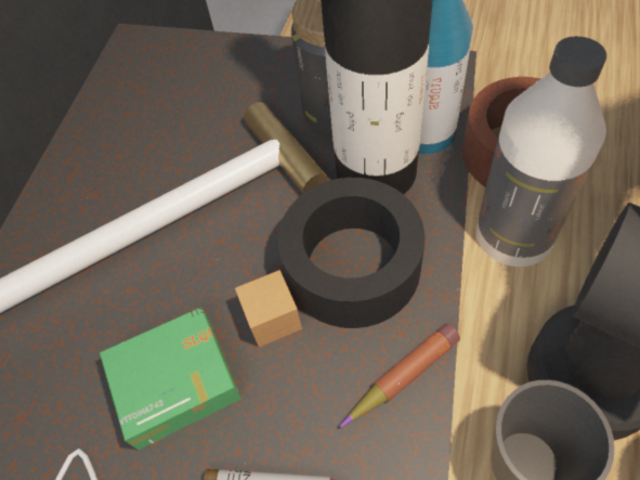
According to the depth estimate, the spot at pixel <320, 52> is 19.3 in from the camera.
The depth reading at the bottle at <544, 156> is 14.6 in.
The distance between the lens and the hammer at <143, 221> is 20.1 in.
